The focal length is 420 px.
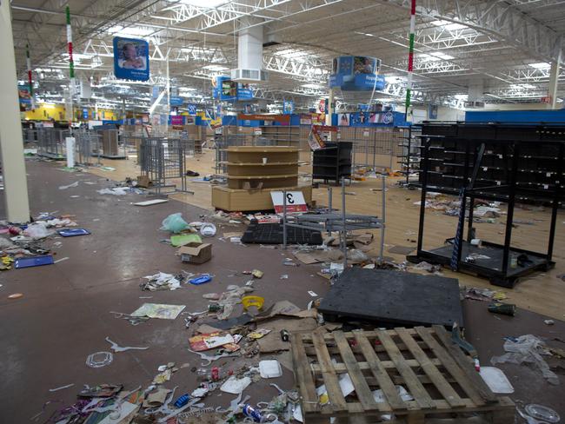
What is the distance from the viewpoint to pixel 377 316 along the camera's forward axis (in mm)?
3652

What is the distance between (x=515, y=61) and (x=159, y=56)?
74.9 feet

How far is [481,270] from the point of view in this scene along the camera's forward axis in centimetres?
517

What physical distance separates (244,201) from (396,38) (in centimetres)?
1910

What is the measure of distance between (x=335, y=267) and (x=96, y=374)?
318 centimetres

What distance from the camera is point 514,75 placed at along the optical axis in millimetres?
32469

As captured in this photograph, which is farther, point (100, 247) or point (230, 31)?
point (230, 31)

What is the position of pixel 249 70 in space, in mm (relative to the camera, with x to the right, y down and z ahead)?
(-1636, -7091, 21219)

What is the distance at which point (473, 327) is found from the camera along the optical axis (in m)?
3.85

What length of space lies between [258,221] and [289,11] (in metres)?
14.4

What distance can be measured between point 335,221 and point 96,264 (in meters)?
3.29

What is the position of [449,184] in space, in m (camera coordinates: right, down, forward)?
(2.43, -0.40, 6.14)

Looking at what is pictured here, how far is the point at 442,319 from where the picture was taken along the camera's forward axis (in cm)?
363

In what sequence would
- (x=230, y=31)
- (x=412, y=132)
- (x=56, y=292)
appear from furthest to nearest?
1. (x=230, y=31)
2. (x=412, y=132)
3. (x=56, y=292)

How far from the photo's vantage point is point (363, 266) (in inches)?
217

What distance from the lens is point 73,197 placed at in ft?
35.2

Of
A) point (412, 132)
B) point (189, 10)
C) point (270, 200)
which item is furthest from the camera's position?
point (189, 10)

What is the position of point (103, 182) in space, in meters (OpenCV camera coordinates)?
(-5.95, -1.00, 14.07)

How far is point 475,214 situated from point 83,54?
27.4 metres

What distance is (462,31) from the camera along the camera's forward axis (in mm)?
21766

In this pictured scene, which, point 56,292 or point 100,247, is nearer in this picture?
point 56,292

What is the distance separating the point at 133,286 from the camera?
4.79m
